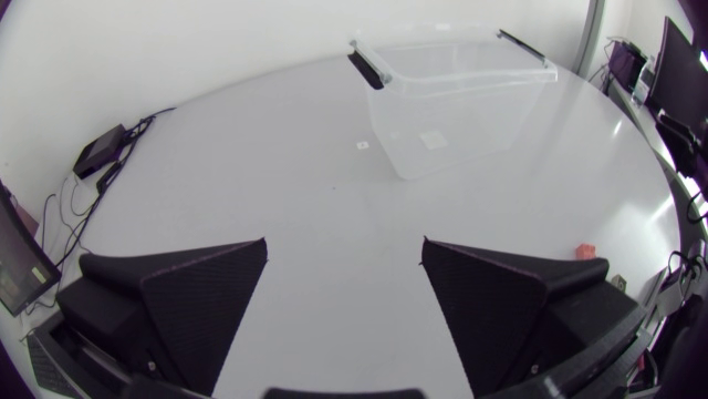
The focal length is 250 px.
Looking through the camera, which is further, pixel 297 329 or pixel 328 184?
pixel 328 184

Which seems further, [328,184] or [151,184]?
[151,184]

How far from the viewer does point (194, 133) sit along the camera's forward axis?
51.1 centimetres

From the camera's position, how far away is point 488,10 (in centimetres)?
60.7

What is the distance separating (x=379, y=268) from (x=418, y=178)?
0.491ft

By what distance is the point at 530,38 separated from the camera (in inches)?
27.81

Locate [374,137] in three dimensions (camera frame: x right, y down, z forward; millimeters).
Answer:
(53, -74, 429)

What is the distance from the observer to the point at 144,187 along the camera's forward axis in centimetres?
42.2

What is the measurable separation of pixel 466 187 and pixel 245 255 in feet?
1.121

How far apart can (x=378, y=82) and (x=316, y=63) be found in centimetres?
46.5

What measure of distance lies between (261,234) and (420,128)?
0.252 metres

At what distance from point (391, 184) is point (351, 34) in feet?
1.612

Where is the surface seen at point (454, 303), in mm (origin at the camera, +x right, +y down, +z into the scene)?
(39, 43, 75)

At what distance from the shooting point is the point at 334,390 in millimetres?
200

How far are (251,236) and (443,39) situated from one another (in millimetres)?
789

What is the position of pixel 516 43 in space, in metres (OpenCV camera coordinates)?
(0.285, -0.226, 0.296)

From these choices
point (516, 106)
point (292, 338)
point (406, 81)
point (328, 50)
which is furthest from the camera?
point (328, 50)

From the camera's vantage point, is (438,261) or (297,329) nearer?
(438,261)

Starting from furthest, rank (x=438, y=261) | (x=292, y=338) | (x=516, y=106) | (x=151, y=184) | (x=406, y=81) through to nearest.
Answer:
(x=151, y=184) → (x=516, y=106) → (x=292, y=338) → (x=406, y=81) → (x=438, y=261)

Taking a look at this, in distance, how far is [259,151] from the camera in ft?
1.440

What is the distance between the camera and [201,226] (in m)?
0.349

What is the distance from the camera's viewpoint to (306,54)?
63.7cm

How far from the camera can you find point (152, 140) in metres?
0.531
